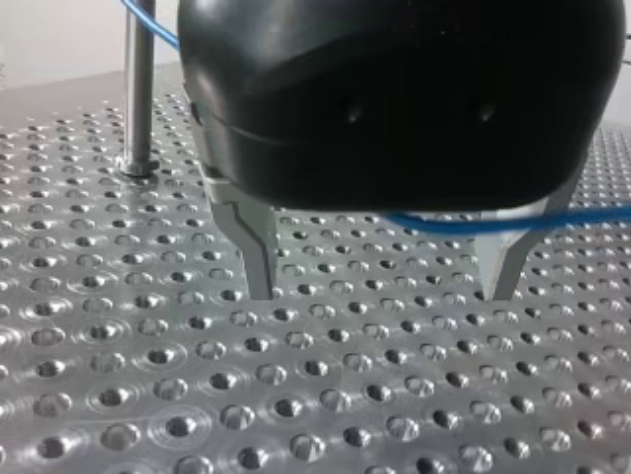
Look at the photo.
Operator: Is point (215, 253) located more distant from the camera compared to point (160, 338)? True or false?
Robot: True.
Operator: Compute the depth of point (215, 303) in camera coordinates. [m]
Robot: Looks like 0.200 metres.
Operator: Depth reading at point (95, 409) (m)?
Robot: Somewhere near 0.149 metres.
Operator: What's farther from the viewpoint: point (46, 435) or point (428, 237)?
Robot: Point (428, 237), it's more distant.
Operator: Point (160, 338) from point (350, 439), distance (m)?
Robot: Straight line: 0.064 metres.
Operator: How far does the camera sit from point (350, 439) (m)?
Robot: Its depth is about 0.154 metres.
